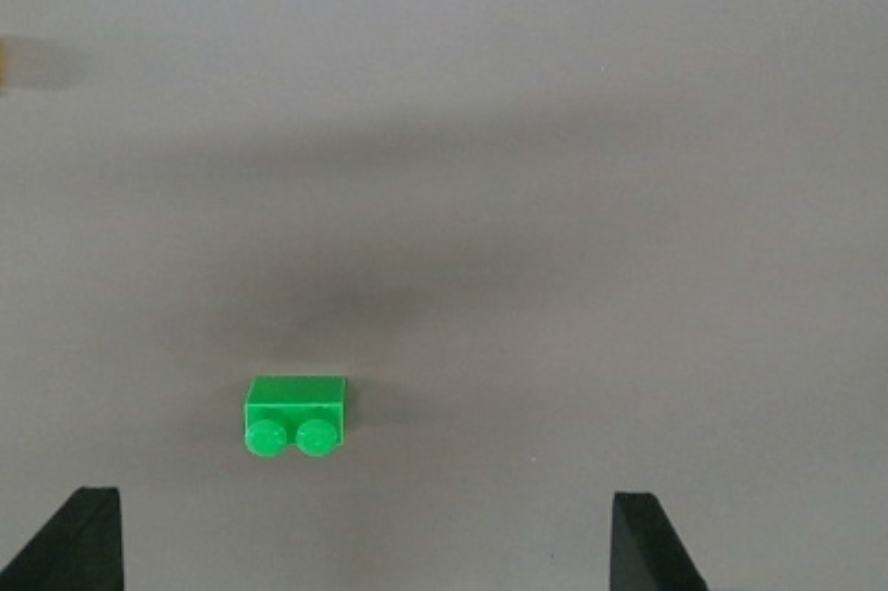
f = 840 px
Query: Turning the camera which way, right or left, would succeed in moving the small green two-stud brick at [289, 411] toward the centre of the frame?
Result: Left
Query: Suppose the small green two-stud brick at [289, 411] gets flicked horizontally so it leaves the picture as soon as possible. Does it go right or left?
Result: Left
